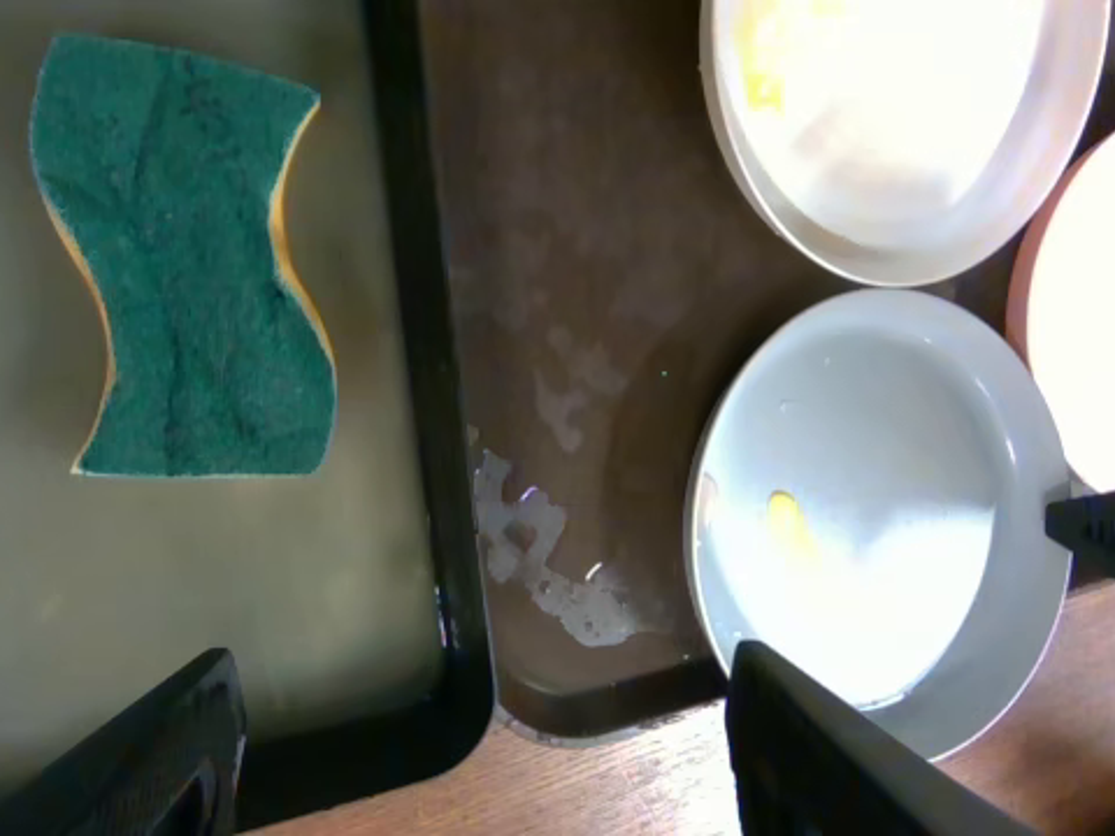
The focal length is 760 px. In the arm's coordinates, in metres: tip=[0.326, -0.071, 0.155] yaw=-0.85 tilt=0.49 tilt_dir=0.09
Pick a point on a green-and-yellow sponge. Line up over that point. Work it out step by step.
Green-and-yellow sponge: at (166, 128)
Spot straight below the gripper: (339, 490)
Offset right in the image ≈ -0.049 m
Offset up in the image ≈ 0.104 m
Image right, in the arm's axes = (cos(yaw), sin(yaw)) = (cos(-0.85), sin(-0.85)) = (0.660, -0.751)
Image up, in the arm's axes = (-sin(yaw), cos(yaw)) = (0.751, 0.660)
Move = offset right × image right + offset up × image up = -0.049 × (0.660, -0.751) + 0.104 × (0.751, 0.660) = (0.046, 0.105) m
Target = tip + move = (0.326, -0.071) + (0.046, 0.105) = (0.372, 0.034) m
Distance to move = √(0.046² + 0.105²) = 0.115 m
Lined up before the move (within 0.02 m)? 0.115 ≥ 0.02, so no
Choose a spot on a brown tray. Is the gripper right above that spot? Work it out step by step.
Brown tray: at (630, 279)
Spot straight below the gripper: (339, 490)
Offset right in the image ≈ 0.106 m
Offset up in the image ≈ 0.074 m
Image right, in the arm's axes = (cos(yaw), sin(yaw)) = (cos(-0.85), sin(-0.85)) = (0.660, -0.751)
Image up, in the arm's axes = (-sin(yaw), cos(yaw)) = (0.751, 0.660)
Move = offset right × image right + offset up × image up = 0.106 × (0.660, -0.751) + 0.074 × (0.751, 0.660) = (0.126, -0.031) m
Target = tip + move = (0.326, -0.071) + (0.126, -0.031) = (0.452, -0.102) m
Distance to move = √(0.126² + (-0.031)²) = 0.130 m
Lined up (within 0.02 m)? 0.130 ≥ 0.02, so no
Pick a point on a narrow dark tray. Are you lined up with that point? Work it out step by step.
Narrow dark tray: at (314, 769)
Spot straight below the gripper: (339, 490)
Offset right in the image ≈ -0.010 m
Offset up in the image ≈ -0.089 m
Image right, in the arm's axes = (cos(yaw), sin(yaw)) = (cos(-0.85), sin(-0.85)) = (0.660, -0.751)
Image up, in the arm's axes = (-sin(yaw), cos(yaw)) = (0.751, 0.660)
Move = offset right × image right + offset up × image up = -0.010 × (0.660, -0.751) + (-0.089) × (0.751, 0.660) = (-0.073, -0.051) m
Target = tip + move = (0.326, -0.071) + (-0.073, -0.051) = (0.253, -0.122) m
Distance to move = √((-0.073)² + (-0.051)²) = 0.089 m
Lined up (within 0.02 m)? 0.089 ≥ 0.02, so no
